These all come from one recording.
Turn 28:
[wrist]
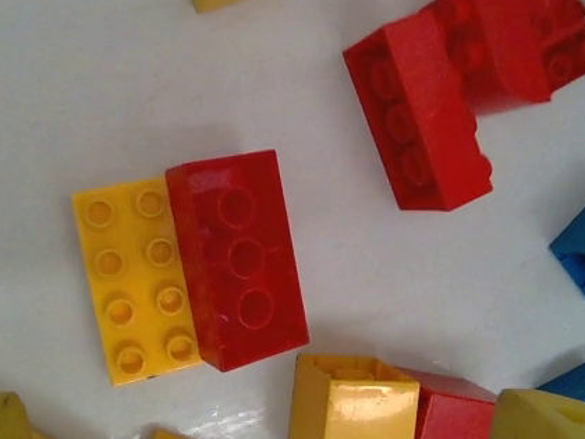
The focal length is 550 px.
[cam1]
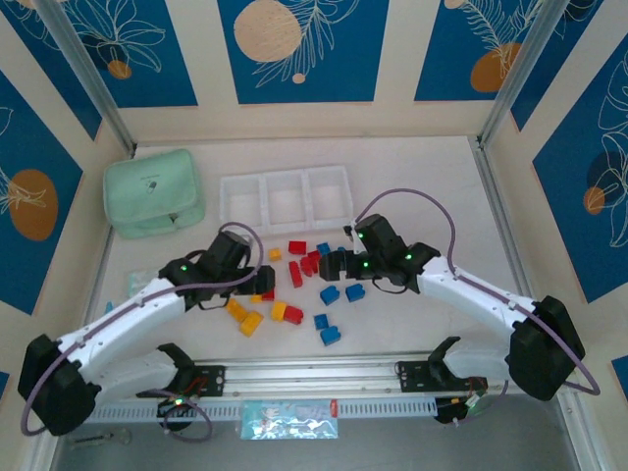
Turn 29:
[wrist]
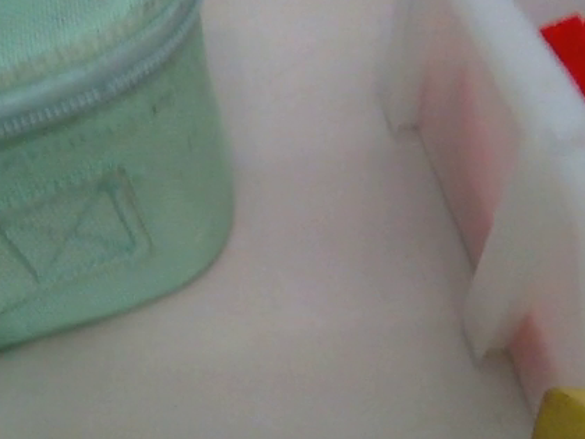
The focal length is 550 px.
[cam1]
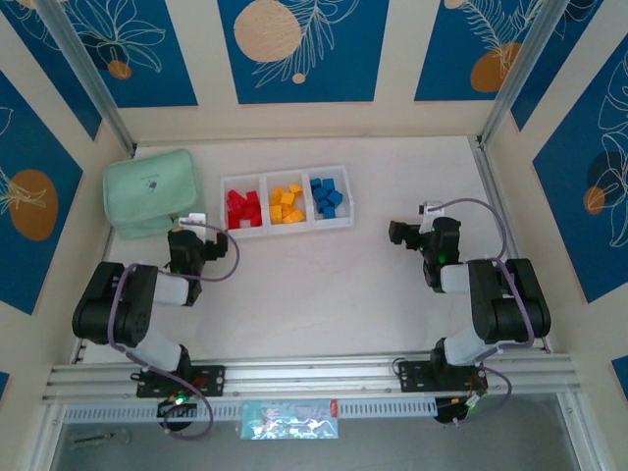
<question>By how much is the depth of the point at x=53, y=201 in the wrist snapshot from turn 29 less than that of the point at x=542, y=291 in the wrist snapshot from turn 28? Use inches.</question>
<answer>4.5 inches</answer>
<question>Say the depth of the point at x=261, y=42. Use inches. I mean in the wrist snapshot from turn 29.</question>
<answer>approximately 9.8 inches</answer>
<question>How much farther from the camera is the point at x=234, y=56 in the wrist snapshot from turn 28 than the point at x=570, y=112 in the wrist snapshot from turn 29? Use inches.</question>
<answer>3.6 inches</answer>
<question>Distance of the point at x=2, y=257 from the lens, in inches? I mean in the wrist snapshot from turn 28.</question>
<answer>approximately 6.6 inches</answer>
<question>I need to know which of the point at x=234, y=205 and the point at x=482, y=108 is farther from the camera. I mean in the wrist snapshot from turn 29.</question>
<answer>the point at x=234, y=205</answer>
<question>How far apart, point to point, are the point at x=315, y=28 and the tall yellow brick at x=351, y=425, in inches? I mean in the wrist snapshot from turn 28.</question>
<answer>approximately 5.4 inches</answer>
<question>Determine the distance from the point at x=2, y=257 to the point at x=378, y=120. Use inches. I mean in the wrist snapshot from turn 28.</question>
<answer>approximately 5.4 inches</answer>
